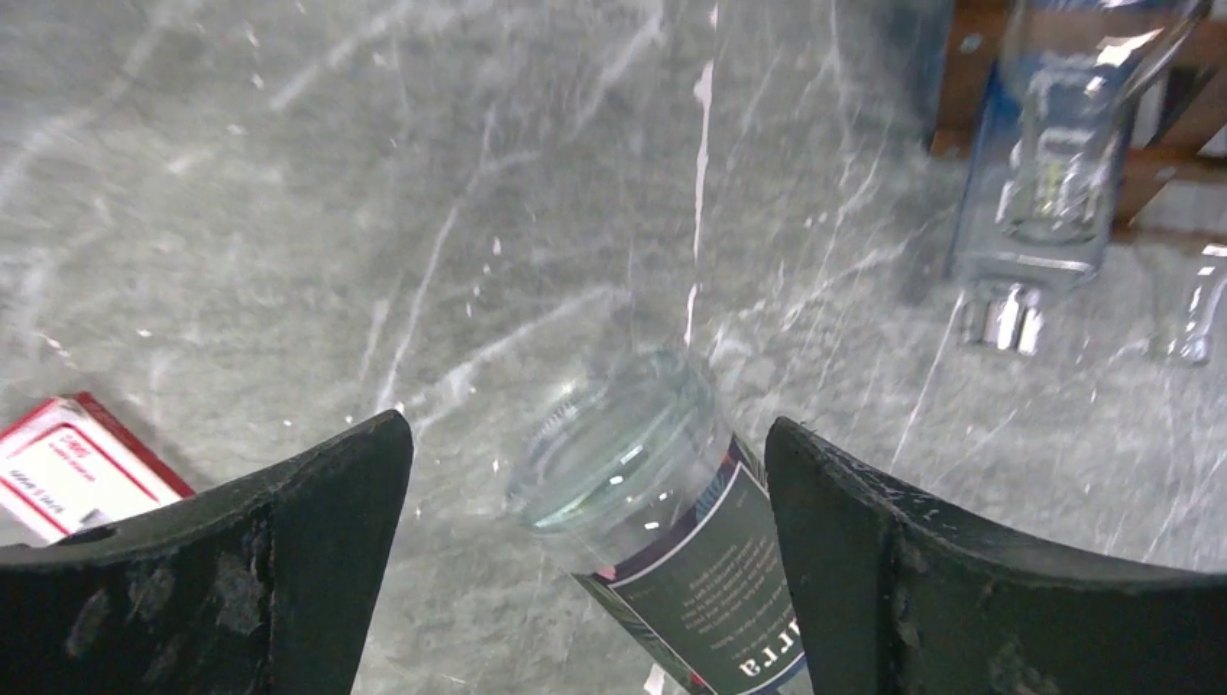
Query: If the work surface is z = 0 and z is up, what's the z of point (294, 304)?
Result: 0.0 cm
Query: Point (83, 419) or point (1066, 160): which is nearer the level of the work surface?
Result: point (83, 419)
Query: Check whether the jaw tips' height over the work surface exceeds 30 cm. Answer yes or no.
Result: no
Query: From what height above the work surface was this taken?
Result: 27.8 cm
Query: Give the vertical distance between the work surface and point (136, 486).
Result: 1.5 cm
